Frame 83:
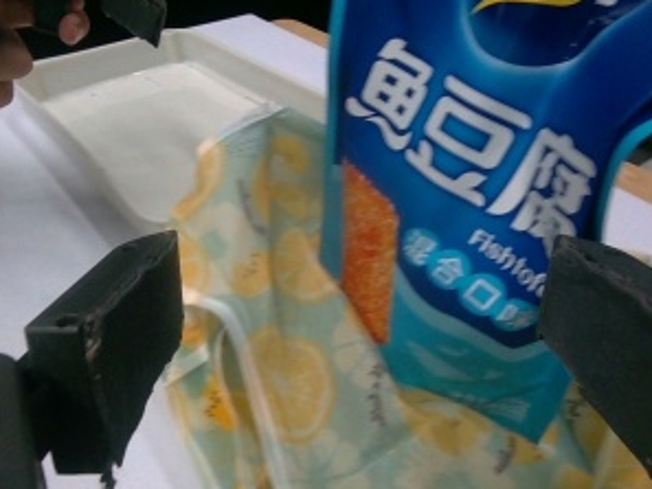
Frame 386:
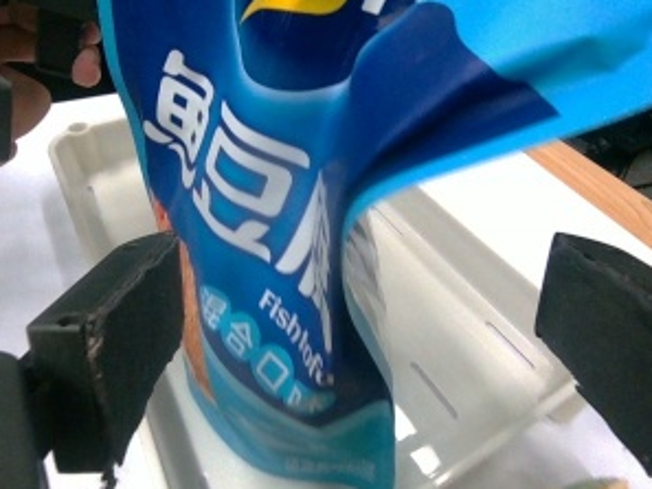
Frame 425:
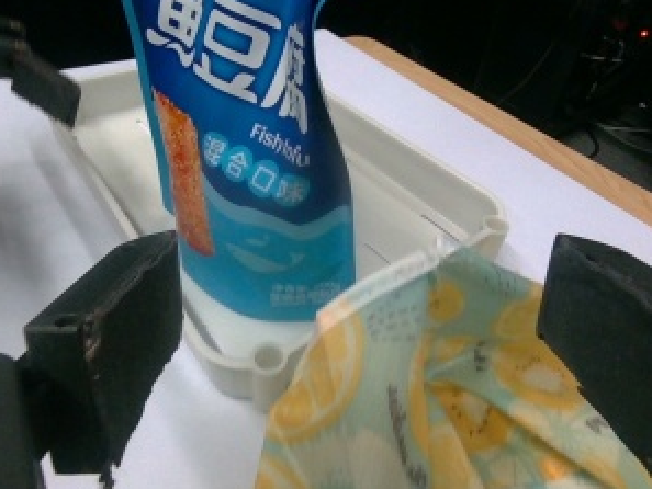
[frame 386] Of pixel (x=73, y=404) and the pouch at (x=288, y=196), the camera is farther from the pouch at (x=288, y=196).
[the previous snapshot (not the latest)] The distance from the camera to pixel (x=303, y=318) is 13.0 cm.
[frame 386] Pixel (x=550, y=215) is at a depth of 35.6 cm.
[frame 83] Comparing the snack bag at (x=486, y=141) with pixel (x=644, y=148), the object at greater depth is pixel (x=644, y=148).
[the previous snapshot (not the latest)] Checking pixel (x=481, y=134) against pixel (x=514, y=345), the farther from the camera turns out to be pixel (x=514, y=345).
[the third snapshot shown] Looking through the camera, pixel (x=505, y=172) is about 40.2 cm away.
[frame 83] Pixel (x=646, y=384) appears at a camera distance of 7.2 cm.
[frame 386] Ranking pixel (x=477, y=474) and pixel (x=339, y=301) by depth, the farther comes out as pixel (x=477, y=474).
